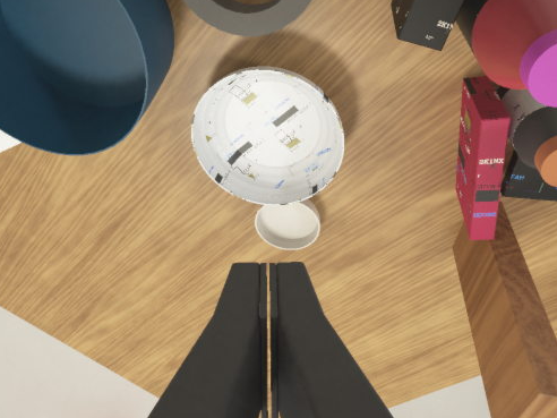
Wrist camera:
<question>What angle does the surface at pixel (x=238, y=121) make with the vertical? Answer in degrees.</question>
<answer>90</answer>
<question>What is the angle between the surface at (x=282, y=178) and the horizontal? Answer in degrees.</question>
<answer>41</answer>
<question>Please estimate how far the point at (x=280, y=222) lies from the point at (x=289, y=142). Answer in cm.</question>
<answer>9.4</answer>
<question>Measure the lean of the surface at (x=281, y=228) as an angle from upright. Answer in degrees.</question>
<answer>90</answer>
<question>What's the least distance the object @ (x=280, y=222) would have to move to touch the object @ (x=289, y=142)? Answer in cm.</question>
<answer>1.2</answer>
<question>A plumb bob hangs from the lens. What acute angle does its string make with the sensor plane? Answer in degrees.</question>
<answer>51</answer>
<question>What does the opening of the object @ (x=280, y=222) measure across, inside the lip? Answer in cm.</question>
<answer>6.0</answer>
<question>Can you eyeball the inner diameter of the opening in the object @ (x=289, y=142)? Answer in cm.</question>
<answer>12.1</answer>
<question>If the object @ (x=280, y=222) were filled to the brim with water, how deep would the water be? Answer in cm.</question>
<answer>1.3</answer>
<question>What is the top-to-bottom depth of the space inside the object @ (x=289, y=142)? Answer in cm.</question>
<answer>3.0</answer>
